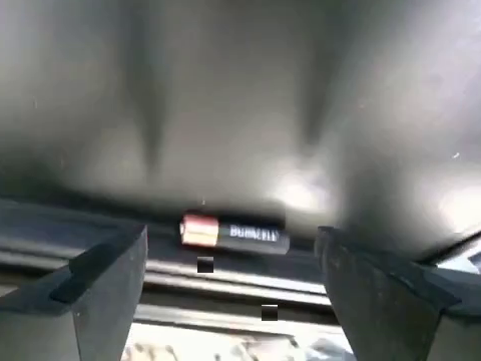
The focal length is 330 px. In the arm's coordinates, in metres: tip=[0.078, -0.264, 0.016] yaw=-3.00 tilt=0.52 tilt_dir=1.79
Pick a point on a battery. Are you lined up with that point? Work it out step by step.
Battery: pixel (204, 231)
Going straight down, the gripper lands at: (224, 188)
Offset right in the image ≈ -0.007 m
Offset up in the image ≈ -0.017 m
Image right, in the arm's axes = (cos(yaw), sin(yaw)) = (cos(-3.00), sin(-3.00)) = (-0.990, -0.141)
Image up, in the arm's axes = (-sin(yaw), cos(yaw)) = (0.141, -0.990)
Move = offset right * image right + offset up * image up = -0.007 * (-0.990, -0.141) + (-0.017) * (0.141, -0.990) = (0.005, 0.018) m
Target = tip + move = (0.078, -0.264) + (0.005, 0.018) = (0.083, -0.246) m
Distance to move = sqrt(0.005^2 + 0.018^2) = 0.019 m
Lined up (within 0.02 m)? 0.019 < 0.02, so yes
